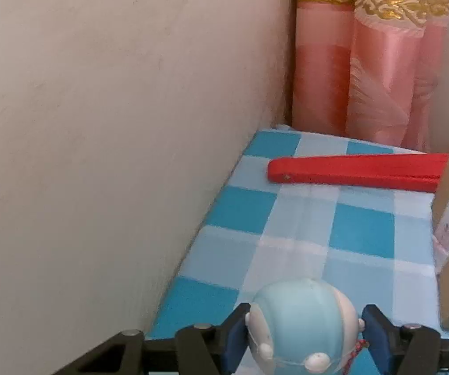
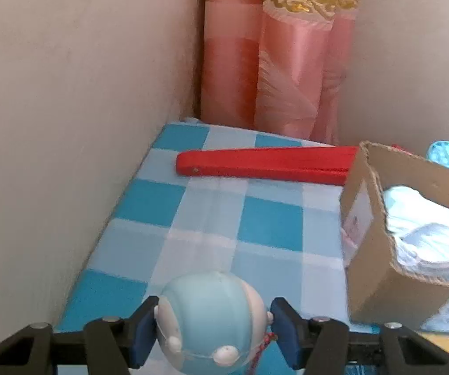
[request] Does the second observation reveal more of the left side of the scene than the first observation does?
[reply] no
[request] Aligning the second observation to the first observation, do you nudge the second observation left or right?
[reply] right
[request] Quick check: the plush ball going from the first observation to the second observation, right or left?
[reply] left
